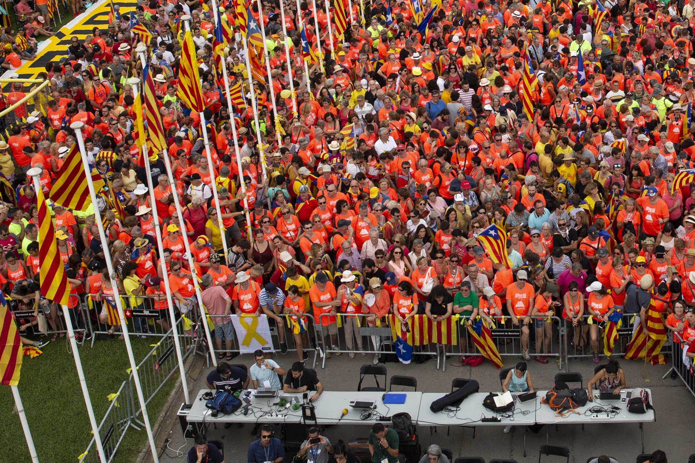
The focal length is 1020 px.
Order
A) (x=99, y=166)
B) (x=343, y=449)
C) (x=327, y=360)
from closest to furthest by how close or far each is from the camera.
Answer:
(x=343, y=449)
(x=327, y=360)
(x=99, y=166)

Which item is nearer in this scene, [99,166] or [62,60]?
[99,166]

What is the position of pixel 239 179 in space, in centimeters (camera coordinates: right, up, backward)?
(-208, 100, -1981)

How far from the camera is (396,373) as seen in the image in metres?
15.6

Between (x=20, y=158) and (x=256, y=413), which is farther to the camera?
(x=20, y=158)

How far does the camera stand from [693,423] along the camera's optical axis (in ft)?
45.2

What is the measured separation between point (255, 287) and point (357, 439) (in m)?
3.07

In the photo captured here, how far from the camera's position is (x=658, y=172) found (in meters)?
16.6

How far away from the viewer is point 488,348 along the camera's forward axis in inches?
604

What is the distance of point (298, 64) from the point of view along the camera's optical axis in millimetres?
25751

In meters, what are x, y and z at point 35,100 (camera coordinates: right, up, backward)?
(-7.41, 3.15, -24.65)

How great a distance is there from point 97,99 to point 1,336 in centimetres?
1305

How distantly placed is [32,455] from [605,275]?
27.1 ft

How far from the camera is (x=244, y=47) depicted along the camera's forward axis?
69.2ft

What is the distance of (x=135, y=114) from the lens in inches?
615

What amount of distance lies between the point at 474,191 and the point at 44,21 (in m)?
19.3

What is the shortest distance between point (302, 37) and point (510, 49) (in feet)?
18.4

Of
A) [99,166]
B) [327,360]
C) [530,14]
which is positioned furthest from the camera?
[530,14]

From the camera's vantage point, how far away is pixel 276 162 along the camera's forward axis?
66.0 ft

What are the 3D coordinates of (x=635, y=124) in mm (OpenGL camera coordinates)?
(5285, 1964, -18303)

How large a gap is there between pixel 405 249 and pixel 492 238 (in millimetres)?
1568

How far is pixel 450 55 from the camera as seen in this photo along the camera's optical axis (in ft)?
73.9

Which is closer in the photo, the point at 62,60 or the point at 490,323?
the point at 490,323
